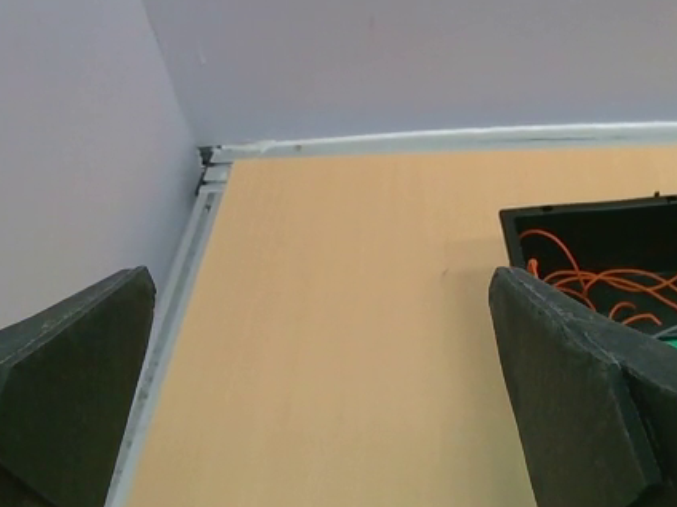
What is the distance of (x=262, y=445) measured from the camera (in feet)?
1.467

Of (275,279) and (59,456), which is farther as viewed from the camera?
(275,279)

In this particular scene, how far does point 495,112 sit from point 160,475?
45.7 centimetres

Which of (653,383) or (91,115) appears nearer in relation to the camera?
(653,383)

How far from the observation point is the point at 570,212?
0.451 metres

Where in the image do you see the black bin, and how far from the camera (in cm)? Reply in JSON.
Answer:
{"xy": [628, 231], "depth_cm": 46.3}

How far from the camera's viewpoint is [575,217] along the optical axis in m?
0.454

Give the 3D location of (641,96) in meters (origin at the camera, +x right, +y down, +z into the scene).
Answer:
(0.300, -0.156, 0.603)

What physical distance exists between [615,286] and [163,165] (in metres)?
0.432

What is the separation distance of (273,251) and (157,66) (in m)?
0.224

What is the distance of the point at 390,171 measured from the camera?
24.42 inches

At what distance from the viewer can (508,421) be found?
17.10 inches

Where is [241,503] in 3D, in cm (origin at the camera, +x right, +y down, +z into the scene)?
(-6.4, 16.4, 42.3)

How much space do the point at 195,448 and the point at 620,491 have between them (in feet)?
1.331

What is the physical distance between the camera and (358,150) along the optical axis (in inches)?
25.95

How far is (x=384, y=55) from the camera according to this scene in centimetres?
59.7

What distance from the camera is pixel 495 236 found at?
1.788 feet

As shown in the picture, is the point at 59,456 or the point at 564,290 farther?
the point at 564,290
